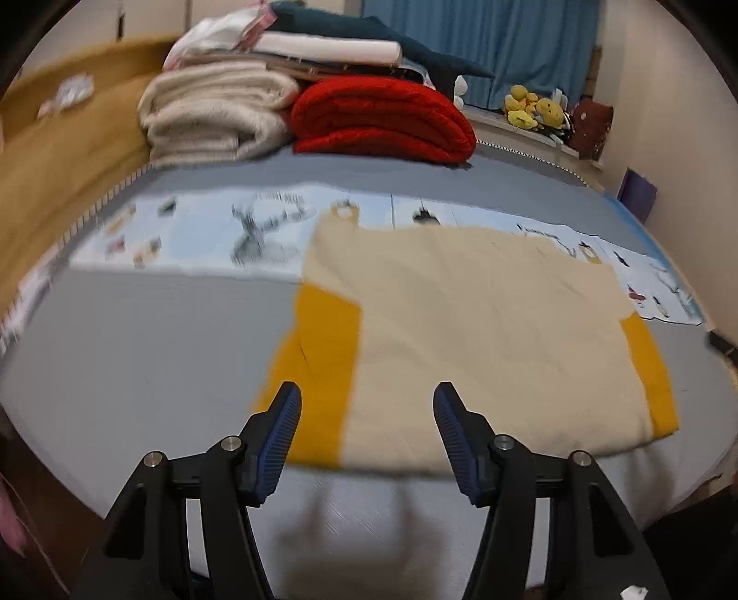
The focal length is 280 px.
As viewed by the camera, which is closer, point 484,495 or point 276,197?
point 484,495

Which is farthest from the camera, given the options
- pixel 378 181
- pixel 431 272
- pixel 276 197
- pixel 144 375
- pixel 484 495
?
pixel 378 181

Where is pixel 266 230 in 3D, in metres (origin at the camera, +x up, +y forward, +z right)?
(0.152, 0.479, -0.184)

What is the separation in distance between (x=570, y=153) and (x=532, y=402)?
4.900 ft

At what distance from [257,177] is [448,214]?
1.597ft

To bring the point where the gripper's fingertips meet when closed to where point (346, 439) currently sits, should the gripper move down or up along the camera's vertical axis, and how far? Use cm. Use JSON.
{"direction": "down", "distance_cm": 8.2}

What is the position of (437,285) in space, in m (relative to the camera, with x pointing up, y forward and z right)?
(0.039, 0.382, 0.098)

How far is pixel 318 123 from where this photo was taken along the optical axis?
68.2 cm

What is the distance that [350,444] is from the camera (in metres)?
0.24

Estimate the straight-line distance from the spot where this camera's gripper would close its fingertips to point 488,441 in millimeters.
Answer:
66

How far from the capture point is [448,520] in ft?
0.66

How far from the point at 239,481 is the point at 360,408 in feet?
0.69

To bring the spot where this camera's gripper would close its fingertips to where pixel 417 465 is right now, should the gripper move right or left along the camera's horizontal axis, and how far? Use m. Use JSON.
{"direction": "right", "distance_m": 0.046}

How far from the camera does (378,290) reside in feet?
1.20

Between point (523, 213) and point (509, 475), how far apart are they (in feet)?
2.44

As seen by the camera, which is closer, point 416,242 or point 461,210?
point 416,242

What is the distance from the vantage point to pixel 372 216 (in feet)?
1.75

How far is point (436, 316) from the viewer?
34.6 cm

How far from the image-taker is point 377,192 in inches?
24.00

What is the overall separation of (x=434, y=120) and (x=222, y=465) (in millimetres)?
872

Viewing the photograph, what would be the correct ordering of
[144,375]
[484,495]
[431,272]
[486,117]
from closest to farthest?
[484,495], [144,375], [431,272], [486,117]

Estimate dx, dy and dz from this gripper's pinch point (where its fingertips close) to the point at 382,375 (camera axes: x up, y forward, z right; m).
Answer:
(-0.030, 0.159, 0.016)

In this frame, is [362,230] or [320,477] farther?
[362,230]

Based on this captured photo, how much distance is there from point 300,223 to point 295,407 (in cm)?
45.0

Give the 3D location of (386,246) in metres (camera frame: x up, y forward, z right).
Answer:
(0.102, 0.420, 0.029)

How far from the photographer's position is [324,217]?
456 millimetres

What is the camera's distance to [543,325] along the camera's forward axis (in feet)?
1.10
